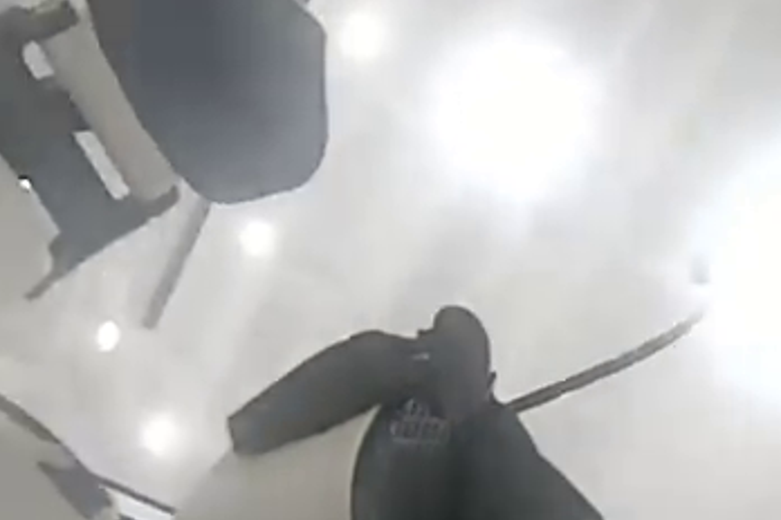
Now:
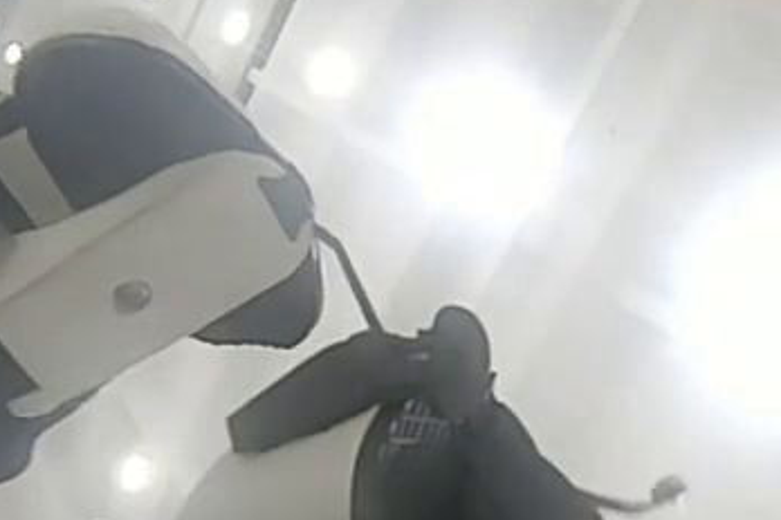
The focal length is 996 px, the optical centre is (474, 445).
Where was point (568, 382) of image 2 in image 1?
[592, 354]
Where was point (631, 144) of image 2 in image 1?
[662, 111]
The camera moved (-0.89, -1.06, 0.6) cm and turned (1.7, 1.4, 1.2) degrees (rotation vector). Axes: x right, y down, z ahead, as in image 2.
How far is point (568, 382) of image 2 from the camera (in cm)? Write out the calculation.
Same point in image 1: (592, 354)
Lens distortion: small
With the camera's turn undone = (592, 354) rotated by (-1.7, -1.4, -1.2) degrees = (566, 382)
Disparity in x = 566 − 568 = -2 px, too small to triangulate
Depth ≈ 424.8 cm
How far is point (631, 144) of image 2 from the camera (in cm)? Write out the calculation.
Same point in image 1: (662, 111)
Lens distortion: small
With the camera's turn undone = (662, 111) rotated by (-1.7, -1.4, -1.2) degrees = (629, 141)
Disparity in y = 141 − 144 = -3 px, too small to triangulate
Depth ≈ 422.7 cm
